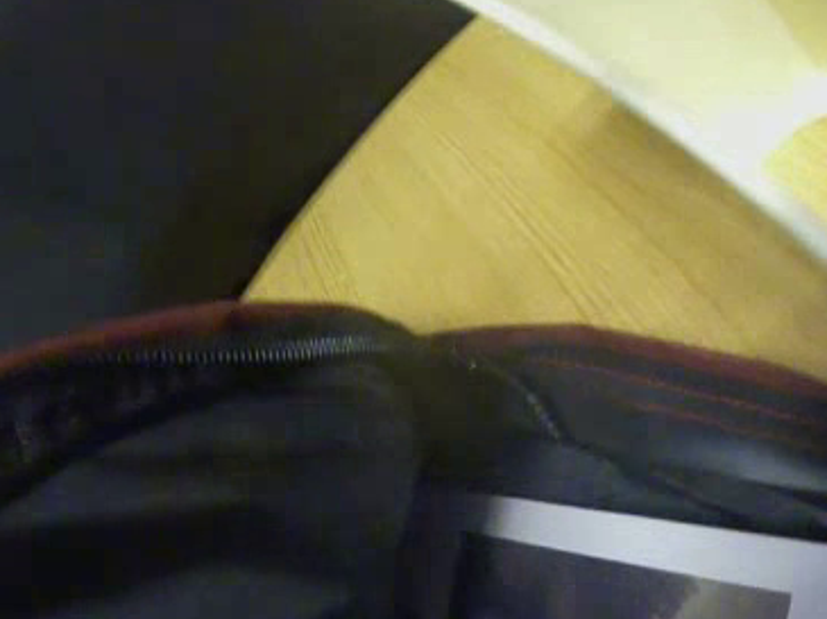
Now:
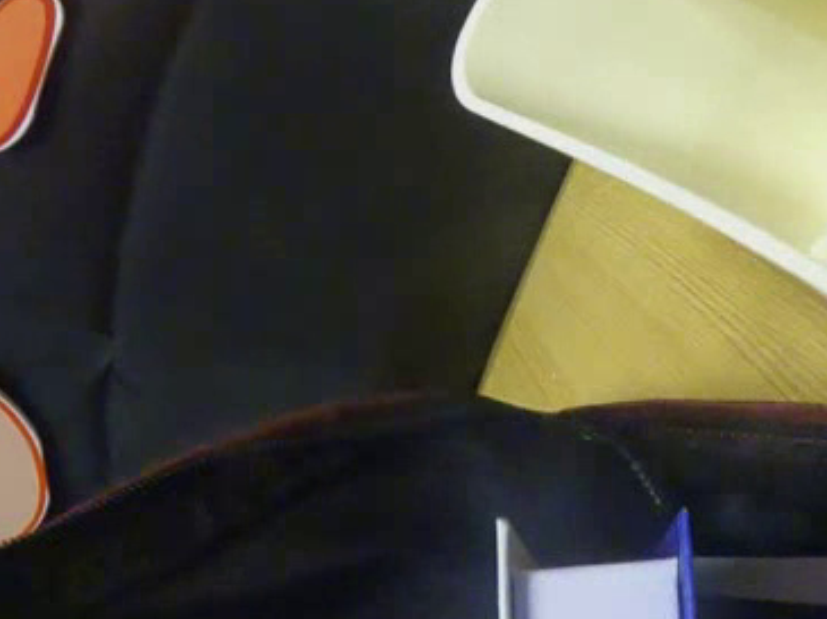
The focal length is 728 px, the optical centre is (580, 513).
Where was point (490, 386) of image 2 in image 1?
[272, 274]
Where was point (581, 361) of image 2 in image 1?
[374, 264]
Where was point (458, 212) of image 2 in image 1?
[291, 93]
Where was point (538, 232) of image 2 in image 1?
[365, 127]
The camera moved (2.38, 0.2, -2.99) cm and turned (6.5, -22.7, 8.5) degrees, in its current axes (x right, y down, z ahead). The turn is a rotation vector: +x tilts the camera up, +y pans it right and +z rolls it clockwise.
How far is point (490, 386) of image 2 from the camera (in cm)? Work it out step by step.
In image 1: (272, 274)
Lens distortion: too large to triangulate
Depth by eye ≈ 60.5 cm
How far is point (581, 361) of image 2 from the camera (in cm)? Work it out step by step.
In image 1: (374, 264)
Lens distortion: too large to triangulate
Depth by eye ≈ 48.2 cm
